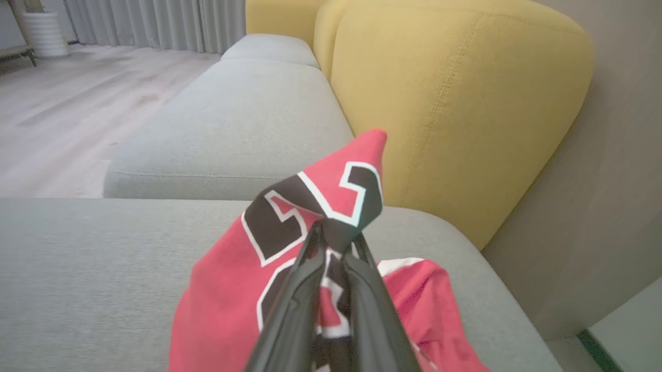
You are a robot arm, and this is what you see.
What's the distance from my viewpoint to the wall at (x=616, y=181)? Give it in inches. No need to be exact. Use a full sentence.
The camera is separated from the wall at (x=616, y=181) by 16 in.
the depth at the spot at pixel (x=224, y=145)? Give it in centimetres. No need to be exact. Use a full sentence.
The spot at pixel (x=224, y=145) lies at roughly 53 cm from the camera.
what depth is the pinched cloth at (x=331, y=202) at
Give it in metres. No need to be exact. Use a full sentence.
The distance from the camera to the pinched cloth at (x=331, y=202) is 0.09 m.
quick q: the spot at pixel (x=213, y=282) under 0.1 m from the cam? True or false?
false
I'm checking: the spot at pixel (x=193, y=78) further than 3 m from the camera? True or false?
false
